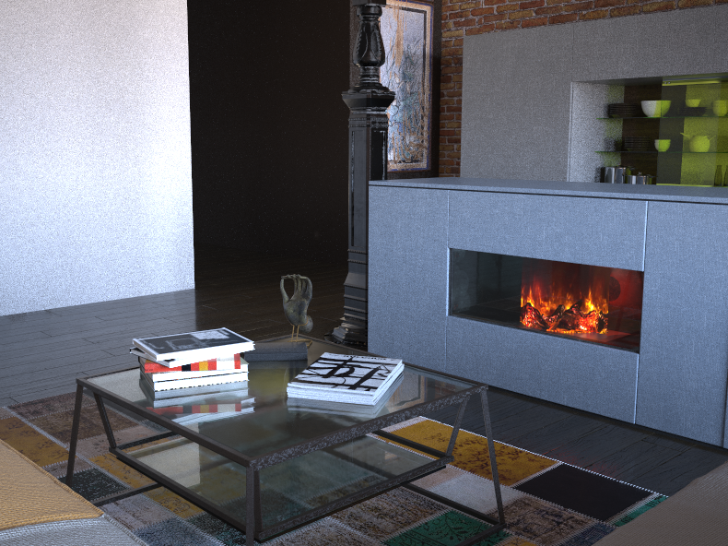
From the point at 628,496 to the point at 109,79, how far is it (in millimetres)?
4043

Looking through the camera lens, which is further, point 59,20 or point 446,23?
point 446,23

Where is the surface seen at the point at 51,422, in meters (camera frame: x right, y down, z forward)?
(-1.14, 0.55, 2.94)

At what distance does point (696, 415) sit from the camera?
2836 millimetres

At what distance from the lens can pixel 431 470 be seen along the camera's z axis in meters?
2.09

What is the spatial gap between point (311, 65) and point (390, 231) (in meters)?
3.48

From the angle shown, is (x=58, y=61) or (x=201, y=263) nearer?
(x=58, y=61)

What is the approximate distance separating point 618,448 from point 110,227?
3.59 meters

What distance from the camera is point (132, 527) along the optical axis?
2.16m

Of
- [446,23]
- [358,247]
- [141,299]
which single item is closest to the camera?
[358,247]

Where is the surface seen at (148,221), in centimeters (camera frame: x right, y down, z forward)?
(-144, -34, 541)

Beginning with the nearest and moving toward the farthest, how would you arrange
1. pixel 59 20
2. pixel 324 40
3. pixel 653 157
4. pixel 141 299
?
1. pixel 59 20
2. pixel 141 299
3. pixel 653 157
4. pixel 324 40

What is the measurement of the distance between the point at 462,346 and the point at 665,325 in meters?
0.91

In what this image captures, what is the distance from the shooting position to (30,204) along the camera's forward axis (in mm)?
4830

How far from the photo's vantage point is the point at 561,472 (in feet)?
8.42

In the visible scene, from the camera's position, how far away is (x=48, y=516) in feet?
4.60

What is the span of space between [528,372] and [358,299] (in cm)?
115

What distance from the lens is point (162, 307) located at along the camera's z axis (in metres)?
5.06

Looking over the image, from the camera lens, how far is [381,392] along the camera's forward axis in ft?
6.57

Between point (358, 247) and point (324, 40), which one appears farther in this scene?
point (324, 40)

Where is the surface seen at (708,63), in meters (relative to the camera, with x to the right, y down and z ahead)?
(2.04, -1.25, 4.94)

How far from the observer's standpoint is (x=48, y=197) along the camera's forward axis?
16.1ft

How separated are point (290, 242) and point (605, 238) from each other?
4.55m
